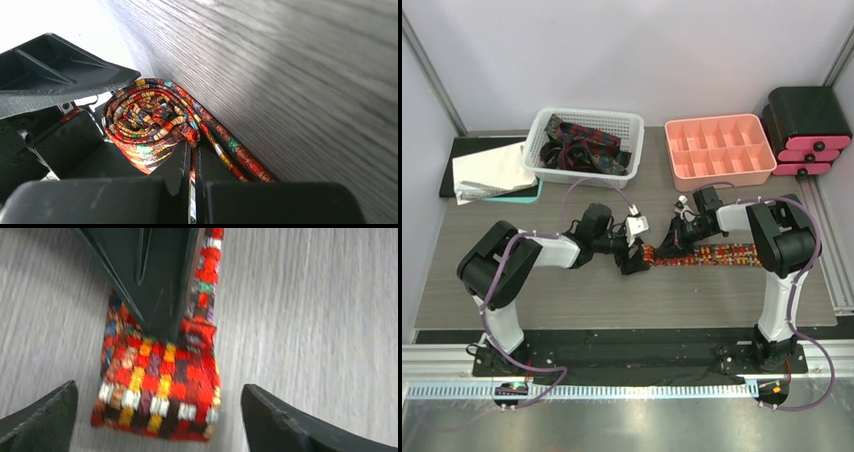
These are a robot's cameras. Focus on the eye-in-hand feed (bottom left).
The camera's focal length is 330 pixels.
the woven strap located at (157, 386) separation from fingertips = 0.023 m
